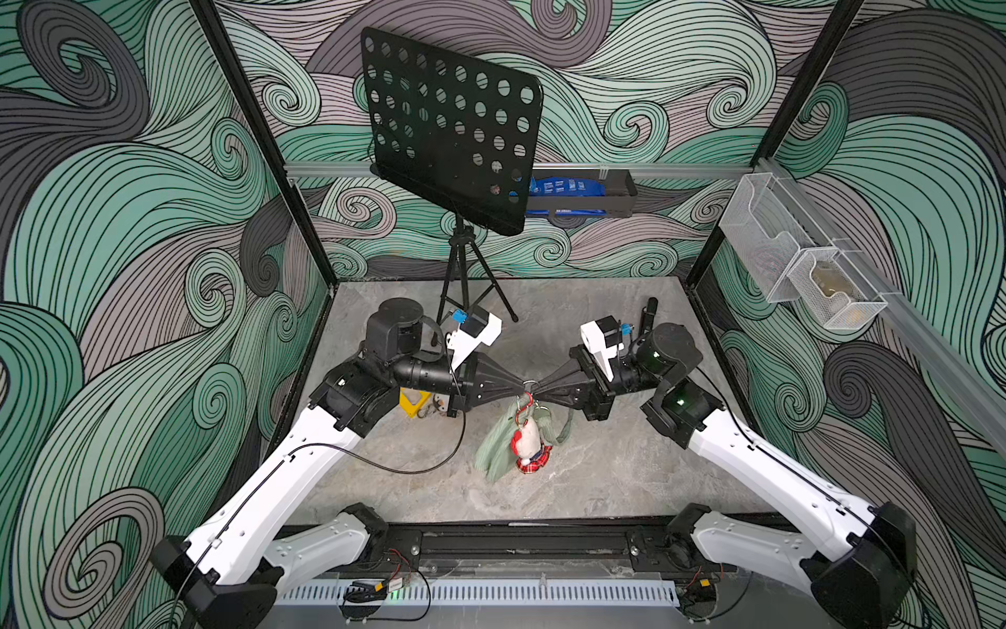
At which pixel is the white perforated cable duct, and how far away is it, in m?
(645, 591), 0.709 m
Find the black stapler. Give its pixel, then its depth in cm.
(649, 312), 110.4 cm
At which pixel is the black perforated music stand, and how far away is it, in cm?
(462, 133), 68.3 cm
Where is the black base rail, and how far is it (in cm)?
(594, 547), 75.9 cm
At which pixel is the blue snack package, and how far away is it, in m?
(550, 186), 0.944 m
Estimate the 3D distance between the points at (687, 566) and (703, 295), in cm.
82.5
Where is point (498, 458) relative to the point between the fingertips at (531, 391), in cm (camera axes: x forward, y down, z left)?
0.5, 9.9, 4.8
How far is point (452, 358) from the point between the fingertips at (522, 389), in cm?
11.0
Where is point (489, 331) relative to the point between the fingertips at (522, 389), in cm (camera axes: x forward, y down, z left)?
-5.9, -8.6, 4.6
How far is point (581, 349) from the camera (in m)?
0.577
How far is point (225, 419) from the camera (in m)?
0.789
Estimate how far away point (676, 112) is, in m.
0.883
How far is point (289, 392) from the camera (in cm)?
103.1
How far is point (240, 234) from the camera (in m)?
0.839
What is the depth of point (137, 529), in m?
0.594
